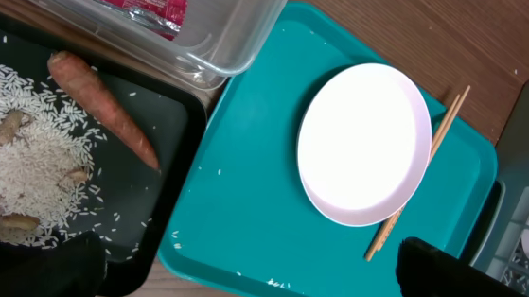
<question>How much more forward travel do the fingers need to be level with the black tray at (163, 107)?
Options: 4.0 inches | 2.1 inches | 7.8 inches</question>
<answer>7.8 inches</answer>
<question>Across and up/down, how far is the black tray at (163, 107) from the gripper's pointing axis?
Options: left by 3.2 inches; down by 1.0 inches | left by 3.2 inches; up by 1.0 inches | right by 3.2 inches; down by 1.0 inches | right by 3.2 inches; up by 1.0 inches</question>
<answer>left by 3.2 inches; down by 1.0 inches</answer>
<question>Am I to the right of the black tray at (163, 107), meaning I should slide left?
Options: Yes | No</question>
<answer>Yes</answer>
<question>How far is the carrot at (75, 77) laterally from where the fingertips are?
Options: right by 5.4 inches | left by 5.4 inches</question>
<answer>left by 5.4 inches</answer>
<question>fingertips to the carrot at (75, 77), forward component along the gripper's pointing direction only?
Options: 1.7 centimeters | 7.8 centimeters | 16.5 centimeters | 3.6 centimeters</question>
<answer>16.5 centimeters</answer>
